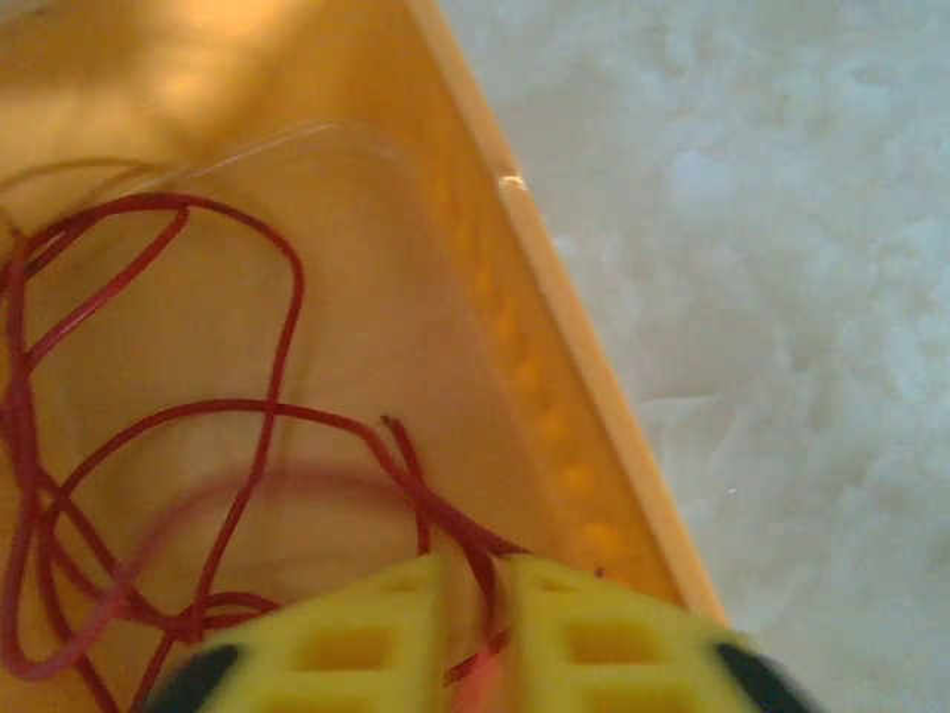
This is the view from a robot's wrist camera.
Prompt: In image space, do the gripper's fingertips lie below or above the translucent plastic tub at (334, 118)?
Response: In the shot, the gripper's fingertips are below the translucent plastic tub at (334, 118).

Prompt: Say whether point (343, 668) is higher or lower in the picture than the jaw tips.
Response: In the picture, point (343, 668) appears lower than the jaw tips.

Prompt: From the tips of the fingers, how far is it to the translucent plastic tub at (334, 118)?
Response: 15.1 centimeters away.

